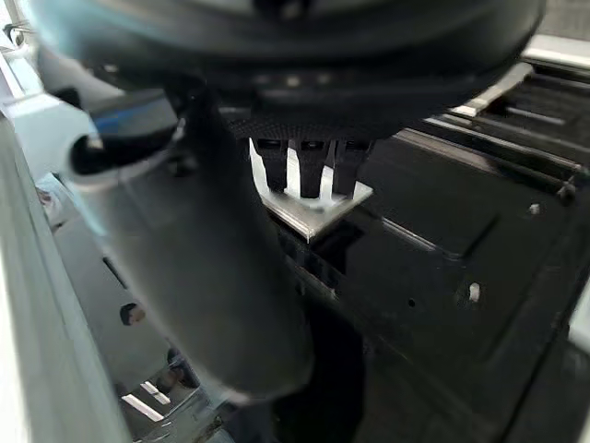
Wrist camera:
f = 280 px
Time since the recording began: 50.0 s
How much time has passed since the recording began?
50.0 seconds
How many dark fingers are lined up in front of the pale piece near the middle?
There are three dark fingers.
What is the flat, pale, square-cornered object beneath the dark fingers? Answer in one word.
Plate
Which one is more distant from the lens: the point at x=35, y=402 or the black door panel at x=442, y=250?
black door panel at x=442, y=250
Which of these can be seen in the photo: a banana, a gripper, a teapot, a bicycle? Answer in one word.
Gripper
